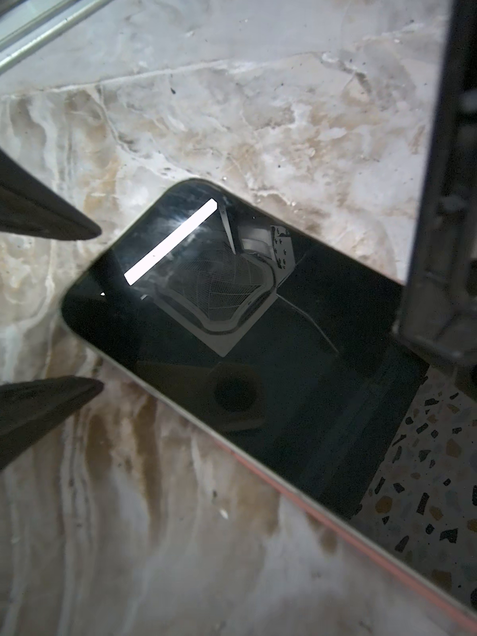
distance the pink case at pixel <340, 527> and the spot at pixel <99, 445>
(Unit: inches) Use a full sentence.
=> The vector from the pink case at pixel <340, 527> to the spot at pixel <99, 445> has a length of 3.0 inches.
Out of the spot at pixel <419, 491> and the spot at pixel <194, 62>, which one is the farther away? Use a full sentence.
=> Of the spot at pixel <419, 491> and the spot at pixel <194, 62>, the more remote from the camera is the spot at pixel <194, 62>.
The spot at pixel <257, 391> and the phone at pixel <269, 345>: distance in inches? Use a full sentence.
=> The direct distance between the spot at pixel <257, 391> and the phone at pixel <269, 345> works out to 0.6 inches.
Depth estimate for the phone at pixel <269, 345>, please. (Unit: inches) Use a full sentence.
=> The z-distance from the camera to the phone at pixel <269, 345> is 3.7 inches.
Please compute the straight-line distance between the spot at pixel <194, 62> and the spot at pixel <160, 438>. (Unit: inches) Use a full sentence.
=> The distance of the spot at pixel <194, 62> from the spot at pixel <160, 438> is about 7.5 inches.
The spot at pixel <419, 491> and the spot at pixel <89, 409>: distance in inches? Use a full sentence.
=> Measured in 3D, the distance from the spot at pixel <419, 491> to the spot at pixel <89, 409> is 4.1 inches.
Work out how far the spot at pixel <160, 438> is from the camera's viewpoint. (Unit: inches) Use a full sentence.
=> The camera depth at the spot at pixel <160, 438> is 3.6 inches.
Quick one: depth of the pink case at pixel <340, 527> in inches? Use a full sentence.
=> The range from the camera to the pink case at pixel <340, 527> is 3.2 inches.
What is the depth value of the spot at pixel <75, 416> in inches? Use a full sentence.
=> From the lens, the spot at pixel <75, 416> is about 3.8 inches away.
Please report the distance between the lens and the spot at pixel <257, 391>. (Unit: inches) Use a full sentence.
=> The spot at pixel <257, 391> sits 3.6 inches from the camera.
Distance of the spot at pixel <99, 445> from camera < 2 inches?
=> no
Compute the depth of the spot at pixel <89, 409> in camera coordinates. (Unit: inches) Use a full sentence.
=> In this image, the depth of the spot at pixel <89, 409> is roughly 3.8 inches.
